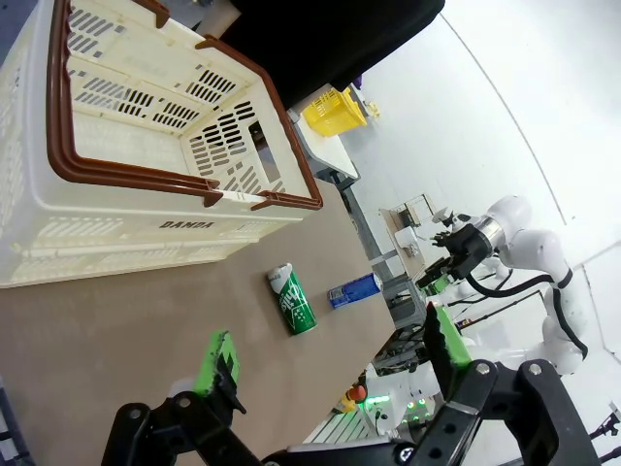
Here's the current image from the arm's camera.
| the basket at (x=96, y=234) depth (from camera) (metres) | 0.254 |
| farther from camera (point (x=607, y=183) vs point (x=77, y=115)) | point (x=607, y=183) |
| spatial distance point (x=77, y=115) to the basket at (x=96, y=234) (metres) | 0.269 |
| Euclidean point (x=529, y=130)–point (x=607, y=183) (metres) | 1.304 |
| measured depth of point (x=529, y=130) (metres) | 3.782 |
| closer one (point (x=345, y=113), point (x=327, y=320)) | point (x=327, y=320) |
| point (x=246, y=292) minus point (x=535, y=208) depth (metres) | -3.266 |
